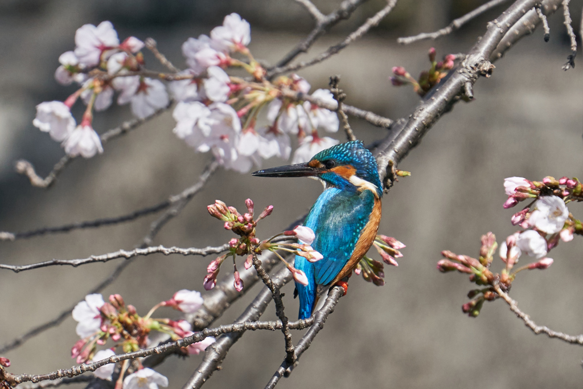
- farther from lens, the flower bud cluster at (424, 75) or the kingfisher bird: The flower bud cluster.
